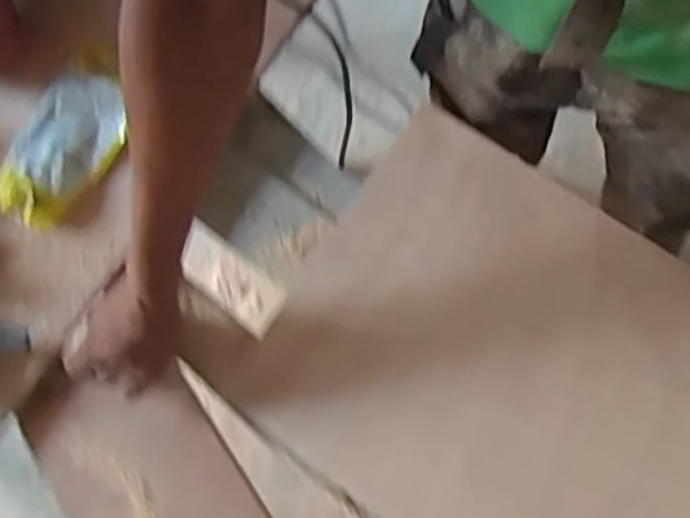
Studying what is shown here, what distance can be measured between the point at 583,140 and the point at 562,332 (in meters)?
0.713

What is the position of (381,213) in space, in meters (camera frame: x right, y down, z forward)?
(0.033, -0.041, 0.663)

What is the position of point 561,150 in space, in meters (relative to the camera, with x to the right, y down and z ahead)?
(0.371, -0.185, 1.268)

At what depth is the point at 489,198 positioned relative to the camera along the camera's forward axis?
654 mm

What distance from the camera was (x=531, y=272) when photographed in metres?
0.651

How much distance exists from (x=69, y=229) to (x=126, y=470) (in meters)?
0.217

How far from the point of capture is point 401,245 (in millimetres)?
654

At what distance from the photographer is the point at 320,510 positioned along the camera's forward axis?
1.235m

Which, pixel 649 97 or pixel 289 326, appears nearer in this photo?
pixel 649 97

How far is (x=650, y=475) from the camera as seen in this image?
2.000 feet

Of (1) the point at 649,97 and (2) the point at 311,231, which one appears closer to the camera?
(1) the point at 649,97

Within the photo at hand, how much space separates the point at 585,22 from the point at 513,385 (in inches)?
11.71

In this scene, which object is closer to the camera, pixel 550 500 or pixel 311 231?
pixel 550 500

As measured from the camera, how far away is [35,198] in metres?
0.640

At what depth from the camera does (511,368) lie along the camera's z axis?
0.635 m

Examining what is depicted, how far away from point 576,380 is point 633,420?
2.21 inches

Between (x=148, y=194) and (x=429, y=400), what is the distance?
0.958 ft

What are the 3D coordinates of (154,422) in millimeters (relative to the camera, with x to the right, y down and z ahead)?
(-162, 140, 627)

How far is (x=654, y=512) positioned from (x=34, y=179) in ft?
1.946

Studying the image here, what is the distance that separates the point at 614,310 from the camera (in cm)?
64.3

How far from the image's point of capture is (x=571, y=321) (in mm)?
643
